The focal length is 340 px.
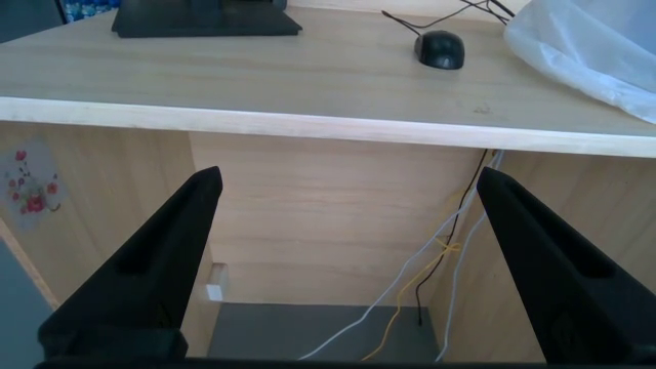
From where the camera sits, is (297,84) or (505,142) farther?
(297,84)

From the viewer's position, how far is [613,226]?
1.620 ft

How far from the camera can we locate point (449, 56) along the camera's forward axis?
35.1 centimetres

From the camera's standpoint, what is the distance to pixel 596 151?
0.772 ft

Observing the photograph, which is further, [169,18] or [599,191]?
[599,191]

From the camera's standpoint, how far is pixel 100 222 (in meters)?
0.426

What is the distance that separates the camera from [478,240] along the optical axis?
0.845m

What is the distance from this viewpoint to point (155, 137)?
560 mm

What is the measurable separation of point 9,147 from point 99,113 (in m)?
0.161

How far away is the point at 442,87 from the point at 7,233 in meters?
0.413

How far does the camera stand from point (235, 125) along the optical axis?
20.9 cm

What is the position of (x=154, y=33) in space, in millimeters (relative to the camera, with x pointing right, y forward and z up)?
(-188, 357, 174)

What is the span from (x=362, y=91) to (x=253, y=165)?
0.557 metres

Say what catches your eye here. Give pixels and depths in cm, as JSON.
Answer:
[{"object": "wooden panel", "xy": [338, 205], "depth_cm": 87.8}]

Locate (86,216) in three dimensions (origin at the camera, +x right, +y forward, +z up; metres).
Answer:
(-0.290, 0.396, -0.031)

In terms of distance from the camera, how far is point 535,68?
0.346 meters

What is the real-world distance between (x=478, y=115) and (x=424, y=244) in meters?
0.792

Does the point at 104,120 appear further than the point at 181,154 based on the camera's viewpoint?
No
